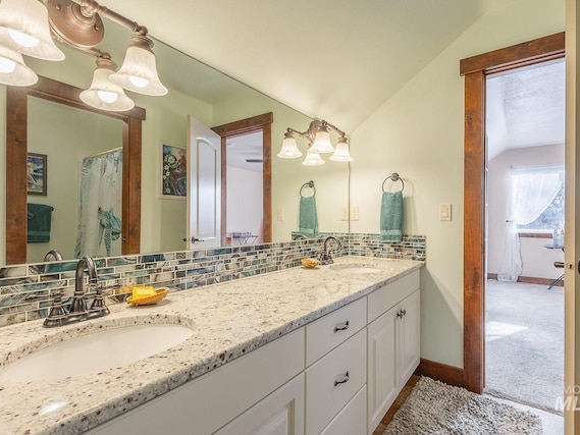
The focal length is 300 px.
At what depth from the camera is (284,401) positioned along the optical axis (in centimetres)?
86

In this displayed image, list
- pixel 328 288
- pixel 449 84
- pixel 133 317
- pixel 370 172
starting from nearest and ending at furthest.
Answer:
pixel 133 317 < pixel 328 288 < pixel 449 84 < pixel 370 172

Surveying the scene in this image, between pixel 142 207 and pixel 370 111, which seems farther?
pixel 370 111

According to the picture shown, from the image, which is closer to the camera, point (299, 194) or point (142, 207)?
point (142, 207)

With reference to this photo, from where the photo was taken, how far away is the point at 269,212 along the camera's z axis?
5.97 ft

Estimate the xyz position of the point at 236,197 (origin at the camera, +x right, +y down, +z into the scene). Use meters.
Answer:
(-0.29, -0.11, 1.65)

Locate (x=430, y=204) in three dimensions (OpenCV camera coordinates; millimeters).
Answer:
(990, -94, 2036)

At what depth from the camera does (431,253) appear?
2.03 metres

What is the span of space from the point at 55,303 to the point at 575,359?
185cm

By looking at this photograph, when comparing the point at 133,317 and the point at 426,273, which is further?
the point at 426,273

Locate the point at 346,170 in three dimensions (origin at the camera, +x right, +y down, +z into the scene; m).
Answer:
(0.47, -0.39, 2.42)

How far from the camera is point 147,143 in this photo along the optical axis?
120 cm

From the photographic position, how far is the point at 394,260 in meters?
2.17

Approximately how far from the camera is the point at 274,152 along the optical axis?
1.87 metres

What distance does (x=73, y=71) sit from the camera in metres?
0.99

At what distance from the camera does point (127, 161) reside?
1.15m

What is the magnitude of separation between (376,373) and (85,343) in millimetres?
1218

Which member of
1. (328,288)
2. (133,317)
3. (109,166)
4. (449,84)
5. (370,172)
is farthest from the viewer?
(370,172)

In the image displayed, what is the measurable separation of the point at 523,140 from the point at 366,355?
515 centimetres

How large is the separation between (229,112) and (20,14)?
0.86 m

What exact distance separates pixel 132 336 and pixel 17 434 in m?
0.51

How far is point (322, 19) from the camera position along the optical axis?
4.83ft

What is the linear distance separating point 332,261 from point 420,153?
996 millimetres
